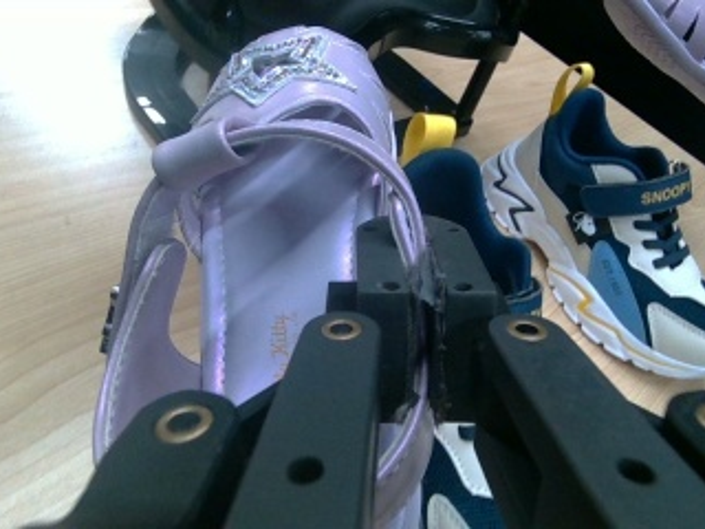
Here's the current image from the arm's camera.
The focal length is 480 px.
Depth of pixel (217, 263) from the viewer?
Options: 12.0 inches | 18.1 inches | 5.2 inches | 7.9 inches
5.2 inches
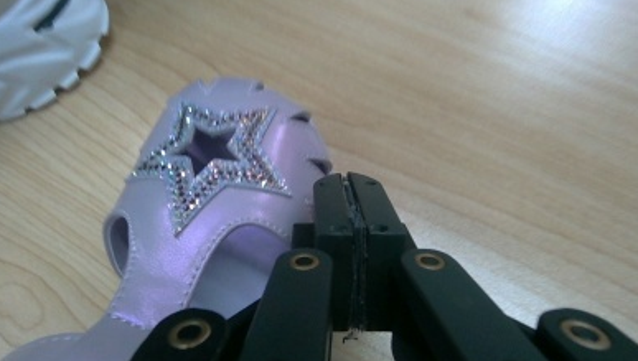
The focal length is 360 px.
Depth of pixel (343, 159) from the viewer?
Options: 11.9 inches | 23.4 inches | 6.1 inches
6.1 inches
